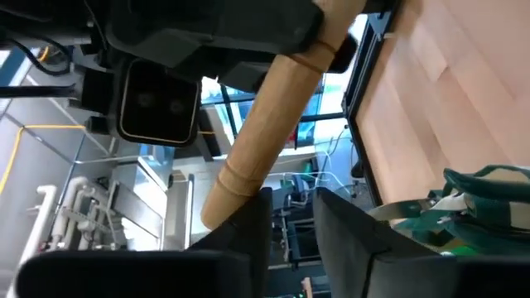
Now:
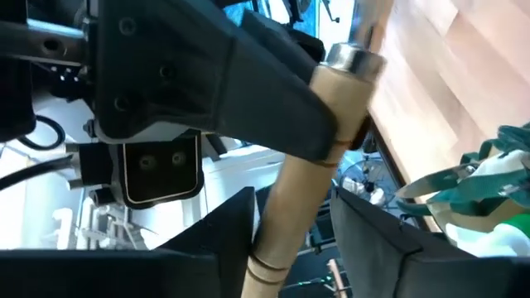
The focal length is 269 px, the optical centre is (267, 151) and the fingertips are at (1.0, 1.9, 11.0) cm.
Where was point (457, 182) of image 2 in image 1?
[420, 213]
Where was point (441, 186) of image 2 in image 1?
[407, 214]
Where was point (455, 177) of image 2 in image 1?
[419, 208]
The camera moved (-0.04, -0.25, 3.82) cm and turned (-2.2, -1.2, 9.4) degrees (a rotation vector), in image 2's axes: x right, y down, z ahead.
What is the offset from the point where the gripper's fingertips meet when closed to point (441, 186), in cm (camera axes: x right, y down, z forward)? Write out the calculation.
Match in image 1: (407, 214)
Lens distortion: small, but the point shifts too little to triangulate reliably
Depth by eye ~ 24.8 cm
Right of the camera ~ 16.2 cm
Down from the camera ~ 3.2 cm
Offset = (right, down, depth) - fingertips = (16.2, 3.2, 24.8) - (1.0, 1.9, 11.0) = (15.2, 1.3, 13.8) cm
Is that point where the fingertips would close? no
